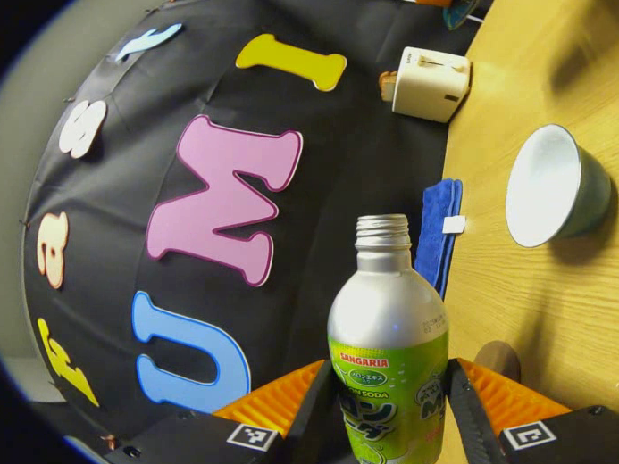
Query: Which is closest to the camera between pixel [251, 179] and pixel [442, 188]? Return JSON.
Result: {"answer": "pixel [442, 188]"}
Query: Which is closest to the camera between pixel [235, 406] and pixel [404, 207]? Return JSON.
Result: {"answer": "pixel [235, 406]"}
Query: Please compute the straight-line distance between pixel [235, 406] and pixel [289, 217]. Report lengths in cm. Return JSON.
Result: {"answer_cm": 49.6}
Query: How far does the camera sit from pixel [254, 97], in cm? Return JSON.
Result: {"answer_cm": 61.5}
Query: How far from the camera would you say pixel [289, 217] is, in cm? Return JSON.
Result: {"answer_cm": 57.1}
